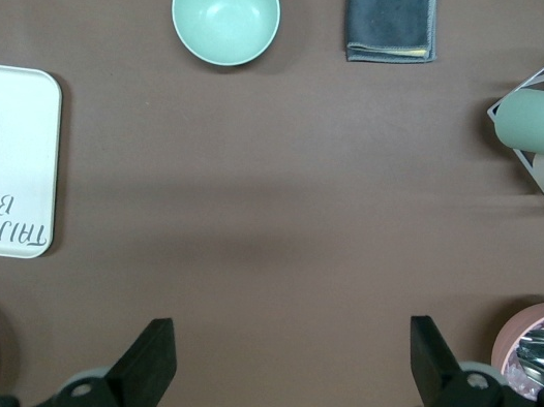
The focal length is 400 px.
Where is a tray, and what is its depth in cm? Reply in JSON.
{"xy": [24, 97], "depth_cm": 55.0}
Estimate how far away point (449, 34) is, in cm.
55.7
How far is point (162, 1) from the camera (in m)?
0.55
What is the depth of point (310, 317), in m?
0.59
